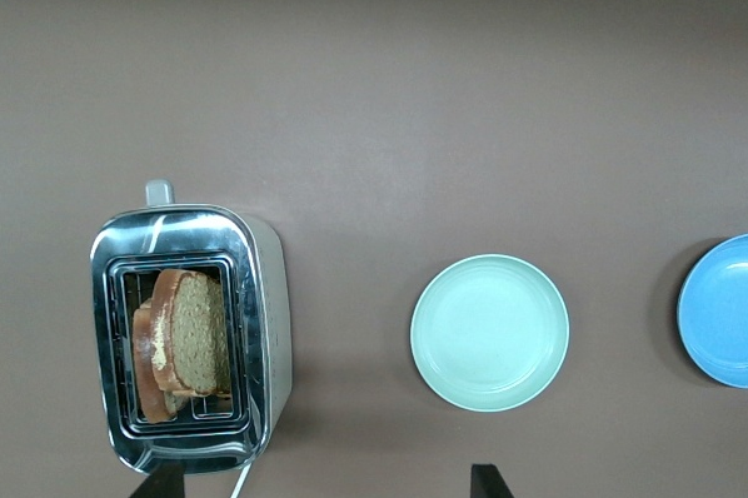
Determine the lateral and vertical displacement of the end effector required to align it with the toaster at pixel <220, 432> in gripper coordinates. 0.117 m to the left; 0.094 m down
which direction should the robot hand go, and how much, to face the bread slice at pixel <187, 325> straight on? 0.135 m to the left; 0.010 m up
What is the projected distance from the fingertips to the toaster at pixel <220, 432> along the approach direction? Around 0.272 m
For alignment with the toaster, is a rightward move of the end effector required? No
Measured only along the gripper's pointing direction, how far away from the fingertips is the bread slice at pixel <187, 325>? Around 0.243 m
